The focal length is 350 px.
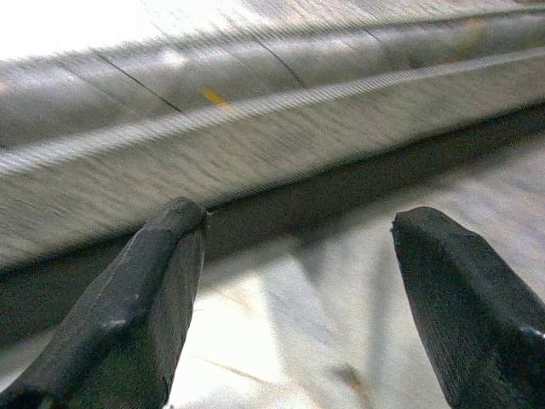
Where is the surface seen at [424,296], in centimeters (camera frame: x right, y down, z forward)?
(3.7, 2.3, 8.3)

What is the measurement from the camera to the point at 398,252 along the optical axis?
0.323 ft

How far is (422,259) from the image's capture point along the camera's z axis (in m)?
0.083

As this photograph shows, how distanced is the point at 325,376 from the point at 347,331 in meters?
0.090

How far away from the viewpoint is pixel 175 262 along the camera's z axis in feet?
0.232

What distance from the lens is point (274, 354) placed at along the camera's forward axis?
0.578 meters

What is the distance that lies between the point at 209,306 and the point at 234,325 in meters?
0.054

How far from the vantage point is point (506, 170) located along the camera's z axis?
93.6cm

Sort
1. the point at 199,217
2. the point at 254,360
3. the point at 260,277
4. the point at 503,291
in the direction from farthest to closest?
1. the point at 260,277
2. the point at 254,360
3. the point at 199,217
4. the point at 503,291

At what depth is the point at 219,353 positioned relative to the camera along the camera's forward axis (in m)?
0.561

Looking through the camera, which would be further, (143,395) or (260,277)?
(260,277)

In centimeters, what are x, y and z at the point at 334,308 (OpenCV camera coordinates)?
(11.6, 19.9, 64.7)

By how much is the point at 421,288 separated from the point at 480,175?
0.973m

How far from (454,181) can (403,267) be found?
899 mm

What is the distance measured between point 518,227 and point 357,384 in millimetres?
575

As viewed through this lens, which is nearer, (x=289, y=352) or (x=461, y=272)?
(x=461, y=272)

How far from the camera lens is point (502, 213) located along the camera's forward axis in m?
0.850

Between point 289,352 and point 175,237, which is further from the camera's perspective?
point 289,352

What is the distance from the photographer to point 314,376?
571mm

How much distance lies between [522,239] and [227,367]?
2.407 feet

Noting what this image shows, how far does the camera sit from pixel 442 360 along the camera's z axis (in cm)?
7.6

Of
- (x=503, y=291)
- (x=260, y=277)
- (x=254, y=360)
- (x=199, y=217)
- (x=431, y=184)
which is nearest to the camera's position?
(x=503, y=291)

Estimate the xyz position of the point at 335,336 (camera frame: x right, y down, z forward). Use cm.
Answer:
(11.2, 23.9, 61.7)
